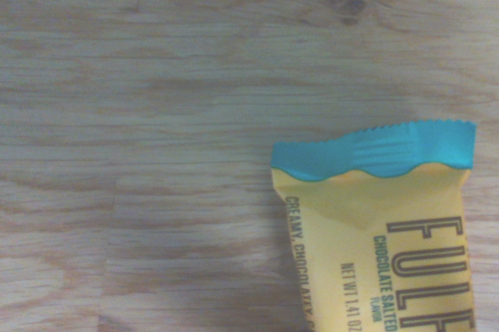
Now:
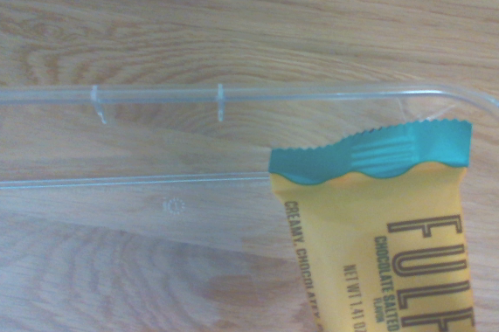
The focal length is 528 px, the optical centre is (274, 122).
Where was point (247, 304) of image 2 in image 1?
out of view
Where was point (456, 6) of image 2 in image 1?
out of view
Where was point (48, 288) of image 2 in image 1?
out of view
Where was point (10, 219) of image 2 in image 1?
out of view
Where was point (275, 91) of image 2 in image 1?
out of view
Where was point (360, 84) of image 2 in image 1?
out of view
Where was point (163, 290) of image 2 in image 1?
out of view
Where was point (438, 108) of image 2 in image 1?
out of view
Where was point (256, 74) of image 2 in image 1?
out of view
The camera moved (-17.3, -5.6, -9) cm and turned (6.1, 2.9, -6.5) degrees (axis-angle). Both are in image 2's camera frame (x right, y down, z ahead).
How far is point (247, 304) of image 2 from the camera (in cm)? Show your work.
Match in image 1: out of view, so can't triangulate
Depth ≈ 23.0 cm
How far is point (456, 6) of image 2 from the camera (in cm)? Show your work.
Match in image 1: out of view, so can't triangulate
Depth ≈ 28.2 cm
